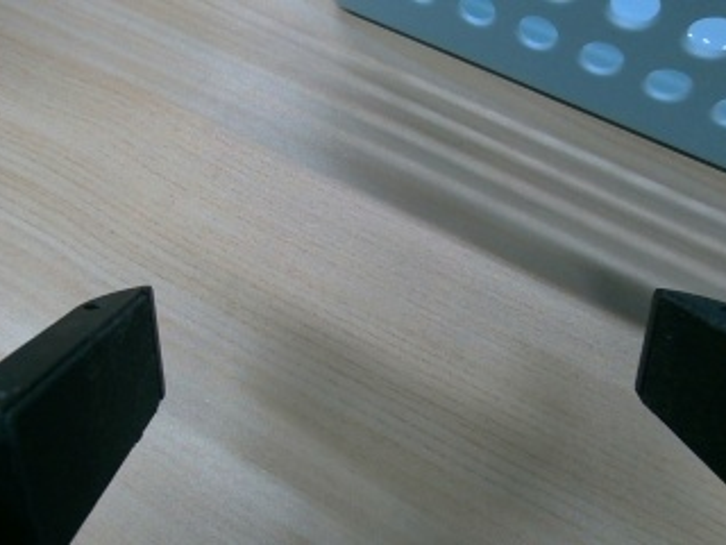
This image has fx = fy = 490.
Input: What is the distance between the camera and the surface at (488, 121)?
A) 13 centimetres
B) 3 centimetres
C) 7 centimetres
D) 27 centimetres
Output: A
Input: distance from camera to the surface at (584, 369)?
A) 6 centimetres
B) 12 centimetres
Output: B
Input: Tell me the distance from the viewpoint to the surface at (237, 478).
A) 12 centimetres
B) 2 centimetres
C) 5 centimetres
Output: A
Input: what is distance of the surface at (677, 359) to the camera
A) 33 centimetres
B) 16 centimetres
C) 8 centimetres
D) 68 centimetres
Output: C
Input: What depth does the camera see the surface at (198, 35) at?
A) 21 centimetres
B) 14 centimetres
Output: B
